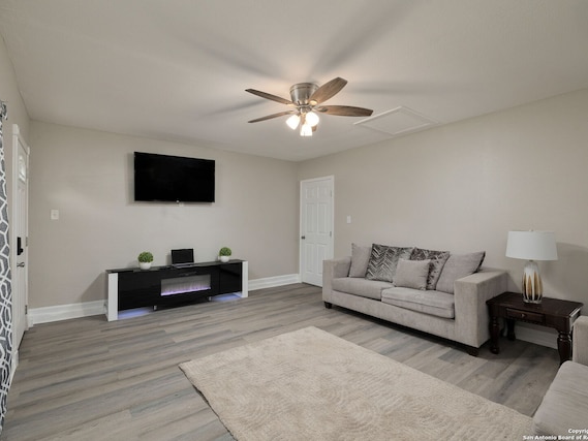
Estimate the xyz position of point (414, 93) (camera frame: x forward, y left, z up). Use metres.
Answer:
(2.89, -1.15, 1.22)

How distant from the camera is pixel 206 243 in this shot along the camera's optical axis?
4.84 metres

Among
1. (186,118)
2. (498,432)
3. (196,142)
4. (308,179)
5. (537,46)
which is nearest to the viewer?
(498,432)

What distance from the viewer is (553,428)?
1297 millimetres

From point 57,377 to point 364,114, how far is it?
3334mm

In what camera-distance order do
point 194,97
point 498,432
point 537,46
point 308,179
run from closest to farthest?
point 498,432 < point 537,46 < point 194,97 < point 308,179

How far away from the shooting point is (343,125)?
3808 mm

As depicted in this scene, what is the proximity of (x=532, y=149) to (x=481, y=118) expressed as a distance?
65 cm

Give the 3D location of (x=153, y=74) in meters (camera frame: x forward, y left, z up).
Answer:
(2.44, 1.19, 1.23)

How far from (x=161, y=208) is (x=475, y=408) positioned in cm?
427

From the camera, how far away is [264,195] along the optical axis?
555 centimetres

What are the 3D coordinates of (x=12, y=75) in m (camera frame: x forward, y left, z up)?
(2.31, 2.30, 1.18)

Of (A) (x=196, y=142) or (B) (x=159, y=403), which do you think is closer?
(B) (x=159, y=403)

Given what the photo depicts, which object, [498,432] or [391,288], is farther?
[391,288]

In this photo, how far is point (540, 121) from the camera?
3.12 m

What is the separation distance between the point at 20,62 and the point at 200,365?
2821mm

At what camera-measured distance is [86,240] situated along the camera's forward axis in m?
3.82

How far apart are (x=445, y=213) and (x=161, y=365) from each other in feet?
11.8

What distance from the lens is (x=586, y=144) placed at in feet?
9.42

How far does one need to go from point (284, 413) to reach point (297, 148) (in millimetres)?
3878

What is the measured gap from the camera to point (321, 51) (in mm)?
2142

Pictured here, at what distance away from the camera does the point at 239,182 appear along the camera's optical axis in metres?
5.22

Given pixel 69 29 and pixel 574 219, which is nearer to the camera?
pixel 69 29
